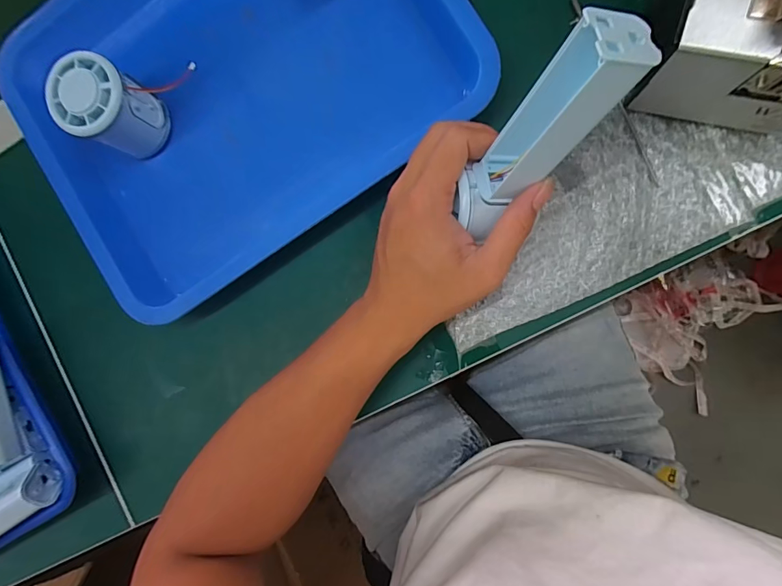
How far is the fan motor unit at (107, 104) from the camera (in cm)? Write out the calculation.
Edge pixels: (51, 68), (160, 152)
Real size ≈ 10.5 cm
Apparent size = √((160 - 51)² + (152 - 68)²) = 138 px
Focal length ≈ 420 px
Depth = focal length × real size / apparent size = 420 × 10.5 / 138 = 32.0 cm
